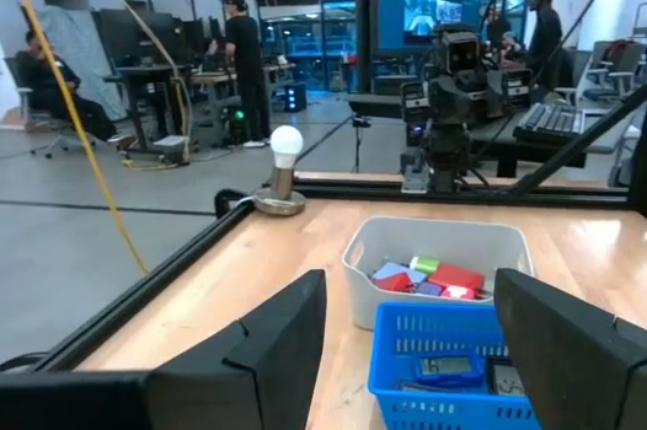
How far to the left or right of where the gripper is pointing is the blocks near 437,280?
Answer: right by 6.6 centimeters
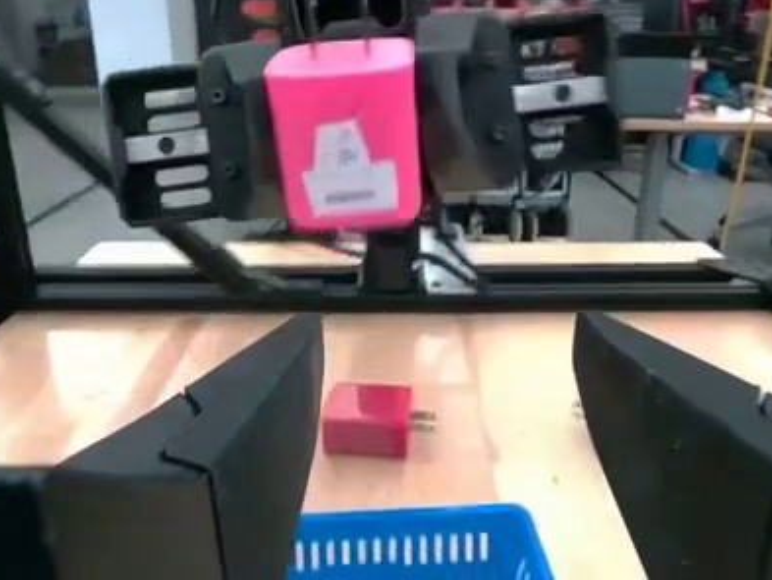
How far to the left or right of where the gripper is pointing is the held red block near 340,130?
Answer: left by 2.2 centimeters
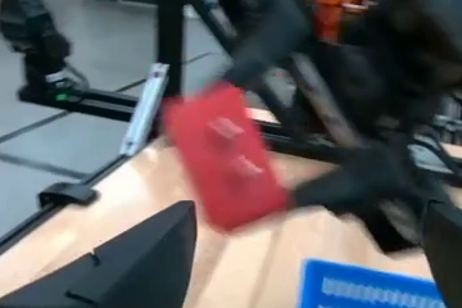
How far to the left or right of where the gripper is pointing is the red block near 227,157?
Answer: left by 2.4 centimeters
